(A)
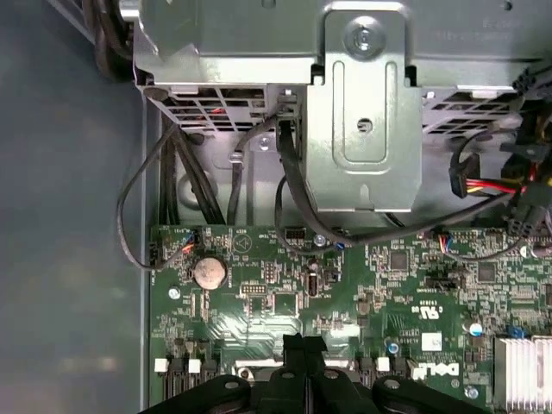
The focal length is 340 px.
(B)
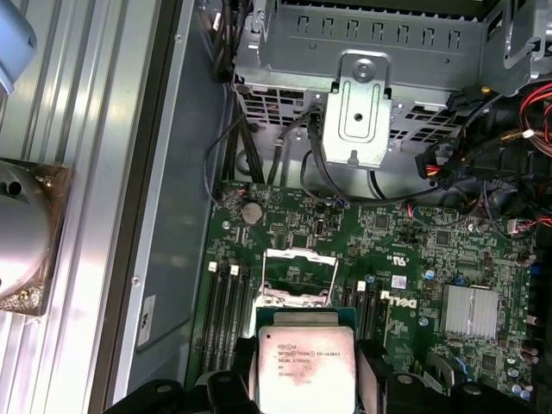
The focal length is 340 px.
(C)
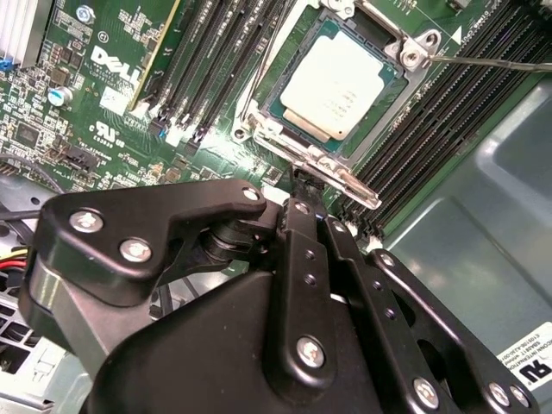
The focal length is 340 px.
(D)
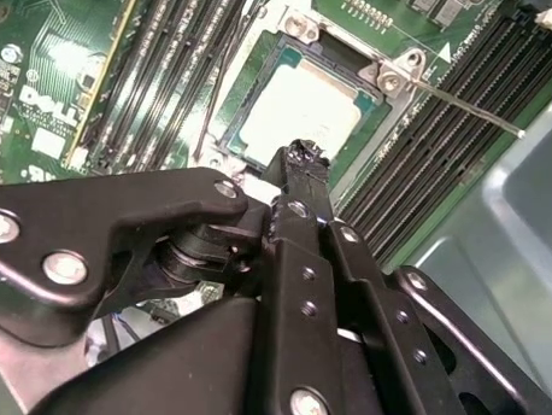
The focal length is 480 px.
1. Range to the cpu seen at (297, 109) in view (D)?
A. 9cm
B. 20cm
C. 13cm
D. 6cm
B. 20cm
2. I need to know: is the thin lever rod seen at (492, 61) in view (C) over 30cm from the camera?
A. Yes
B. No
B. No
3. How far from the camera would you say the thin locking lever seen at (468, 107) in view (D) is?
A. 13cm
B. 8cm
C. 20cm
C. 20cm
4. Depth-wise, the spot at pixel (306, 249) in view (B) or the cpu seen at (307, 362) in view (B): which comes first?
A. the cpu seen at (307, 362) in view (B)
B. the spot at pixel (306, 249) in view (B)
A. the cpu seen at (307, 362) in view (B)
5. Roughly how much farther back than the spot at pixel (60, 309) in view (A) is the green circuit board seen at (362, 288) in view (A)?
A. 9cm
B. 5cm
A. 9cm
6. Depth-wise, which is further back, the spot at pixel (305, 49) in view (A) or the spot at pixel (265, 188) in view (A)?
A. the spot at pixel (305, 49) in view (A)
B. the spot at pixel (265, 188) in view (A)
B. the spot at pixel (265, 188) in view (A)
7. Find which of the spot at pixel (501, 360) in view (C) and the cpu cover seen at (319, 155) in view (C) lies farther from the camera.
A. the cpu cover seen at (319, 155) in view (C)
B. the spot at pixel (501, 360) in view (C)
A. the cpu cover seen at (319, 155) in view (C)
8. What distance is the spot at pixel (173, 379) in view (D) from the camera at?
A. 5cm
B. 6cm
B. 6cm
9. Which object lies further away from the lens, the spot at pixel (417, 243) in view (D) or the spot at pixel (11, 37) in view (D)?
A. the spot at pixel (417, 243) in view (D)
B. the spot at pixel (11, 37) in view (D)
A. the spot at pixel (417, 243) in view (D)
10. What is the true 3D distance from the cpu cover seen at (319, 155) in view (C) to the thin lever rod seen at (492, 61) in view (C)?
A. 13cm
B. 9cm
B. 9cm
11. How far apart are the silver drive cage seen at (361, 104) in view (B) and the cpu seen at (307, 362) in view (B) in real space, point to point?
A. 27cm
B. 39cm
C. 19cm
C. 19cm
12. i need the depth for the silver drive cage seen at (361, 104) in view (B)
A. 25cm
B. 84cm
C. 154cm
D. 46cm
A. 25cm
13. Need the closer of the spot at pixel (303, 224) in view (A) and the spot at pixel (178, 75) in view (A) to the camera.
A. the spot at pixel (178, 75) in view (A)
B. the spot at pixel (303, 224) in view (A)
A. the spot at pixel (178, 75) in view (A)
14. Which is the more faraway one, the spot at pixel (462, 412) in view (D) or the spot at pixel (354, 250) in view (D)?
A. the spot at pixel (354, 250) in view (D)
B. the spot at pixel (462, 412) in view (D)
A. the spot at pixel (354, 250) in view (D)
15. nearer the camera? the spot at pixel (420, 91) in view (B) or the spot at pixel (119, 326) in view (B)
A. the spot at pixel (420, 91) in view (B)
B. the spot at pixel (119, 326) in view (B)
B. the spot at pixel (119, 326) in view (B)
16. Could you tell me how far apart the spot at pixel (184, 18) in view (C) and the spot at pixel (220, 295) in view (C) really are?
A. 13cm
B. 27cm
A. 13cm
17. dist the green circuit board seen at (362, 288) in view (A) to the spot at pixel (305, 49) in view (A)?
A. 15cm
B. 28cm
A. 15cm
